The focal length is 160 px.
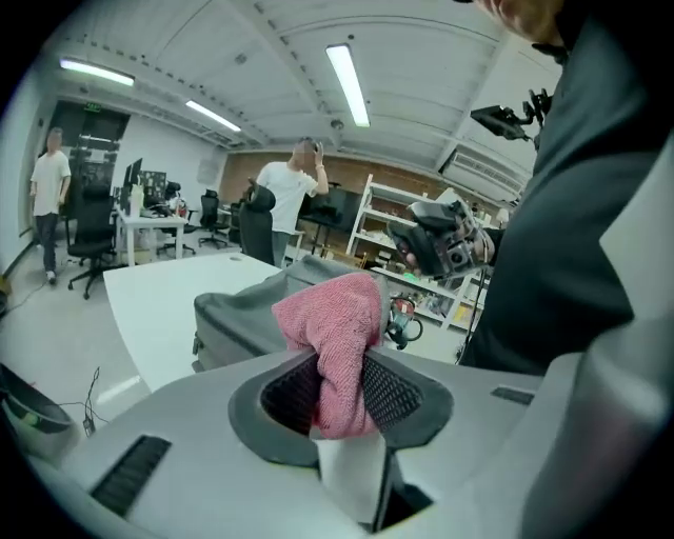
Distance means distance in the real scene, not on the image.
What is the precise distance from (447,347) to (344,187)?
3.39 meters

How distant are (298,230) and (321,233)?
25.01 inches

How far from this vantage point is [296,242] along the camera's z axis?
3.52 metres

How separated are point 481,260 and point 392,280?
2.93 m

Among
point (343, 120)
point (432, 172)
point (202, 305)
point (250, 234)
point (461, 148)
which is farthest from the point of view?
point (432, 172)

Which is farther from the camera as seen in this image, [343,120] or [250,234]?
[343,120]

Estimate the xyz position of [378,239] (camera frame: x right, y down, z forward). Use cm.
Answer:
(65.4, -48.3, 255.7)

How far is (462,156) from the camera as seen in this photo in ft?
5.77

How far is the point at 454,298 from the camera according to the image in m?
2.33

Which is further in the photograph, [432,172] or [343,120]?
[432,172]

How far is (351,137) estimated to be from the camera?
8.872ft

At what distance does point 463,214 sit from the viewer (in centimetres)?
21.1

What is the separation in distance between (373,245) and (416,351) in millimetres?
2028

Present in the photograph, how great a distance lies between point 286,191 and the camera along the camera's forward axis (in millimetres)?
1229

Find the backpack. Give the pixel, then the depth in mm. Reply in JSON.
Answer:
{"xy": [248, 311], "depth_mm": 242}

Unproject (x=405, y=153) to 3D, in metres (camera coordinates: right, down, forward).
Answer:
(1.348, -2.329, 2.654)

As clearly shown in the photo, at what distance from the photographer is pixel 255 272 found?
0.61 metres

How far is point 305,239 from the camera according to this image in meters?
3.45

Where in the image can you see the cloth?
(335, 347)
